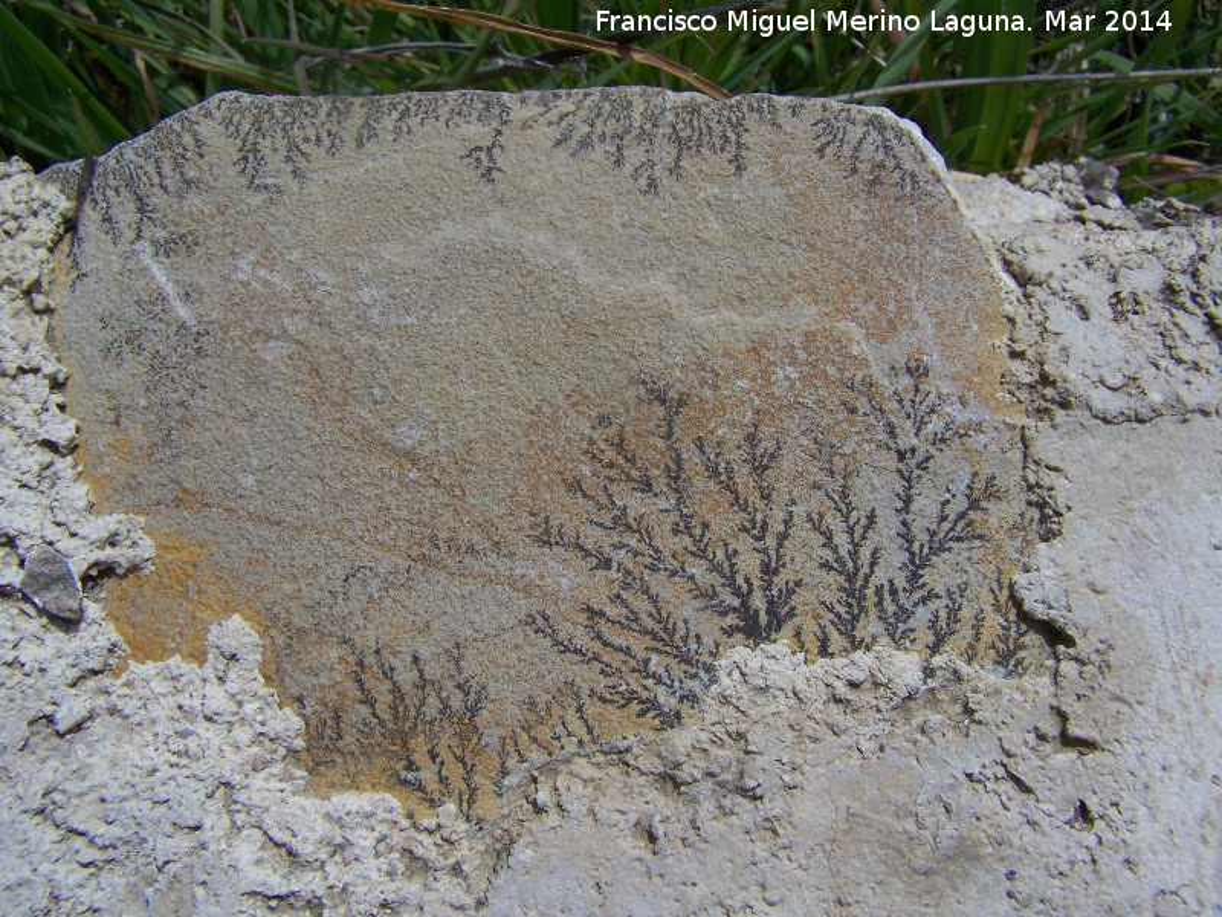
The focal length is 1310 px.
depth at the small gray pebble (centimetres) = 33
the small gray pebble longest dimension (centimetres) = 2
